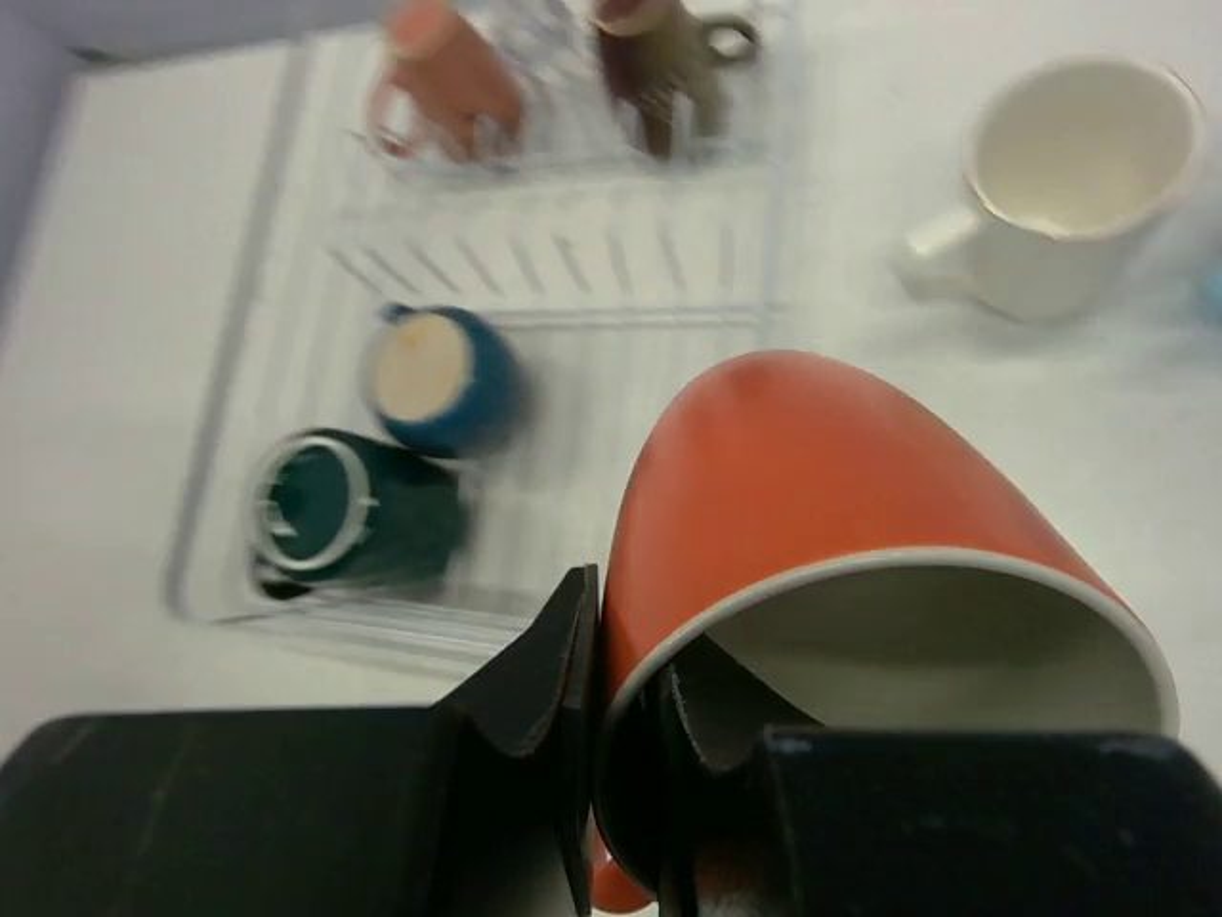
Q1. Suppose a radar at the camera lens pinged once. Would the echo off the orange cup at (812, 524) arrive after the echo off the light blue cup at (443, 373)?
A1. no

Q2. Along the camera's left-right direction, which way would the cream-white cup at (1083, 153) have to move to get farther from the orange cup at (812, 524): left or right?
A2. right

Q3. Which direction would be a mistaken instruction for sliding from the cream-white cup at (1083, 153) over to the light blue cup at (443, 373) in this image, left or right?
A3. right

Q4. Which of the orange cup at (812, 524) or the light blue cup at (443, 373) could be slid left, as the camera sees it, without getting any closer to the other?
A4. the light blue cup

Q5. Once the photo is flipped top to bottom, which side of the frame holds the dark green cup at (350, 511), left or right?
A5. left

